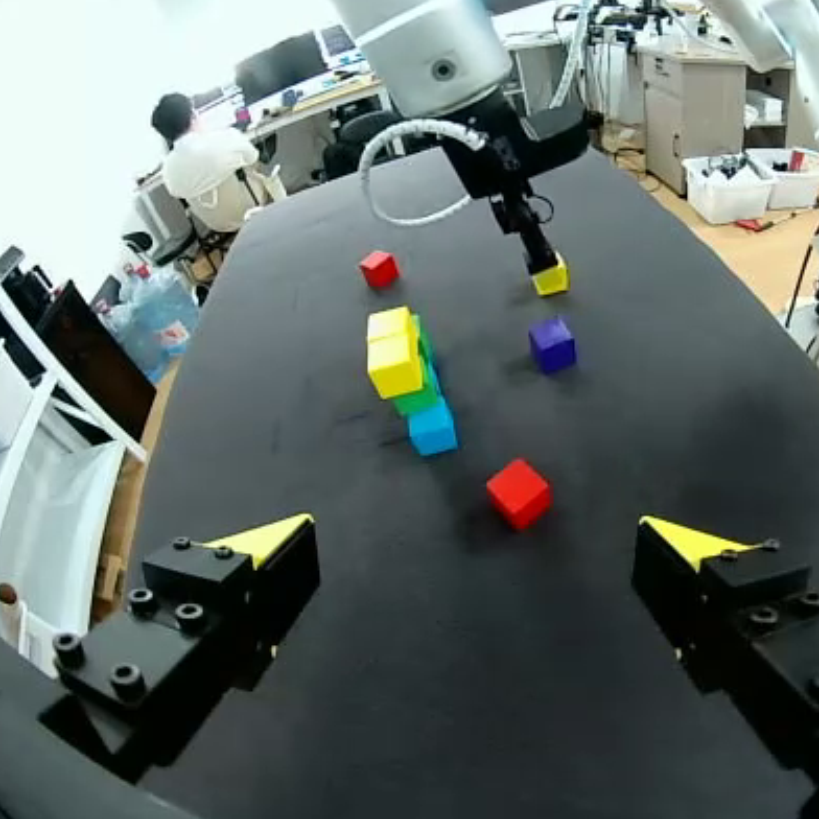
If a detector's box for the yellow cube located at (395, 354) landed squarely on the purple cube located at (552, 343), is the box displaced to the left or right of where it belongs? Right
To crop the purple cube located at (552, 343) out of the photo while keeping the red cube located at (521, 494), which edge should you trim from: bottom or top? Top
If things can only be pushed rightward in the camera's view, which of the red cube located at (521, 494) or the yellow cube located at (395, 354) should be pushed to widen the gap between them? The red cube
